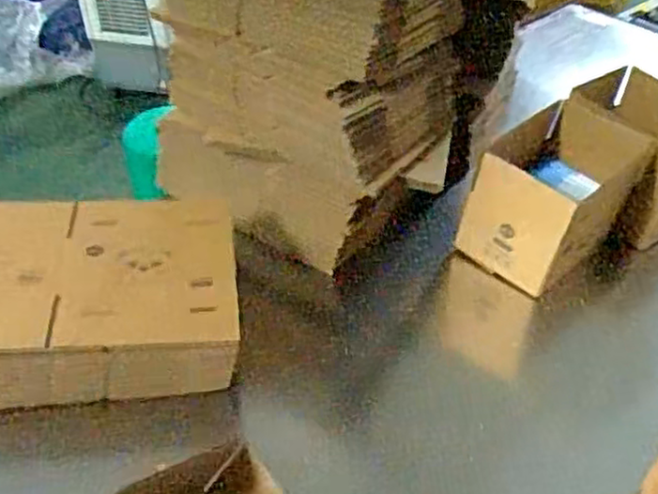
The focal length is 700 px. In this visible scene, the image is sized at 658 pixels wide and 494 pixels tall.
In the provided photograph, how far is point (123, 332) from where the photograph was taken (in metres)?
0.88

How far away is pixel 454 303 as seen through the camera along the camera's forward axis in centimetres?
124.6

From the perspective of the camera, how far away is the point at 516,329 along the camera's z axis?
124.6 cm

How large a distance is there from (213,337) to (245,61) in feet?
1.65

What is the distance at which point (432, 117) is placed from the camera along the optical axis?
124.8 centimetres

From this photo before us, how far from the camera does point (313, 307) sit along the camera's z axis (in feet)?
4.10

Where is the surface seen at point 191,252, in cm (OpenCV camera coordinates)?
(-19.8, 0.7, 100.7)

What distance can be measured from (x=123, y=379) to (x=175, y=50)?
593 millimetres

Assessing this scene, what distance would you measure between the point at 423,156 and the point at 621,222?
39.3 cm

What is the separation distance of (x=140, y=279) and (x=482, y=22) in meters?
0.75

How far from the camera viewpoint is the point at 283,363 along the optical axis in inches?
48.70

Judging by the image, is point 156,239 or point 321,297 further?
point 321,297

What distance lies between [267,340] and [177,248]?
31.0cm

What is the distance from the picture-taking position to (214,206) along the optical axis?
1.09m

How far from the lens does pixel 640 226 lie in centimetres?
128.8

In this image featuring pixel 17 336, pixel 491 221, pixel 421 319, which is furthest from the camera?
pixel 421 319

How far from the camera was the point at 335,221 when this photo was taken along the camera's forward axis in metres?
1.19

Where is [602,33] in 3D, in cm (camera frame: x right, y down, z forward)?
(86.2, -67.4, 222.4)

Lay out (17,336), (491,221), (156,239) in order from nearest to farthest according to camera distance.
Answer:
(17,336) < (156,239) < (491,221)

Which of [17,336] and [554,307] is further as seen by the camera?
[554,307]

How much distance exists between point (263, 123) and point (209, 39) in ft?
0.56

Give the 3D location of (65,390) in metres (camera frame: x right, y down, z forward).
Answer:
(-0.346, 0.188, 0.909)
